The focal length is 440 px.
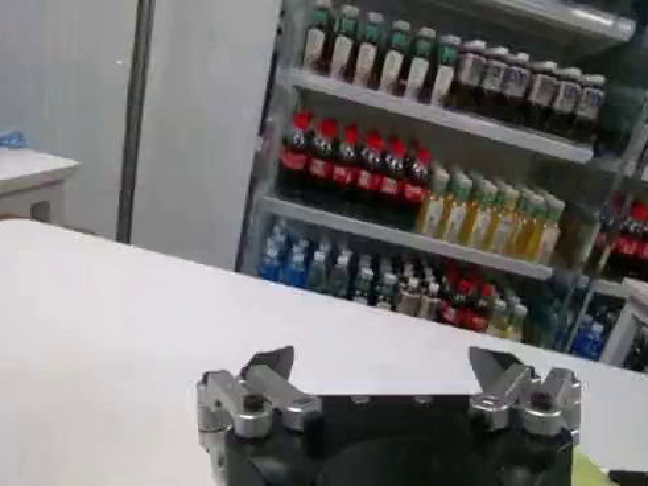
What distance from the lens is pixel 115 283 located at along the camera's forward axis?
50.2 centimetres

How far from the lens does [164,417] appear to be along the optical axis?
0.329 metres

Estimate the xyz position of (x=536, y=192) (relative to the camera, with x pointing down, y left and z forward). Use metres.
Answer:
(-0.160, -0.670, 1.325)

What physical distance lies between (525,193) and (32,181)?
3.992ft

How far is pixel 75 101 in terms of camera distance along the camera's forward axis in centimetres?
182.0

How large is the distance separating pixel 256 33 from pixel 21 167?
1.125m

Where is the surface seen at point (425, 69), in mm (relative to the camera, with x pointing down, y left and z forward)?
(-479, -281, 1188)

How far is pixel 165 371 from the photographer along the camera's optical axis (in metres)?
0.378

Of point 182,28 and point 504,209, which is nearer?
point 504,209

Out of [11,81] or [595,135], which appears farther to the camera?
[11,81]

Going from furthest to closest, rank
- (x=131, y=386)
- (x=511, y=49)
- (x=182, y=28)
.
(x=182, y=28) → (x=511, y=49) → (x=131, y=386)

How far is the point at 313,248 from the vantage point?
1.391 m

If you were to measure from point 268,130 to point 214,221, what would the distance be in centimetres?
83.8

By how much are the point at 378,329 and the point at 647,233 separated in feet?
3.871

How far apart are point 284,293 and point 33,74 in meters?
1.809

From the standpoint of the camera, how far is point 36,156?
90.0cm

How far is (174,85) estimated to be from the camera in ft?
5.817

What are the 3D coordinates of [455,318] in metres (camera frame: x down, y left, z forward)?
(0.235, -0.409, 1.319)

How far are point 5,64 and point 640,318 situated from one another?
236.9 centimetres

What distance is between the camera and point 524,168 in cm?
153.6

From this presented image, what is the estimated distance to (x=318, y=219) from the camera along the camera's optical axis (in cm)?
126.5

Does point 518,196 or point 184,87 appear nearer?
point 518,196

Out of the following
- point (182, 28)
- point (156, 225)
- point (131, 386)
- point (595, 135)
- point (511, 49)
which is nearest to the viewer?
point (131, 386)
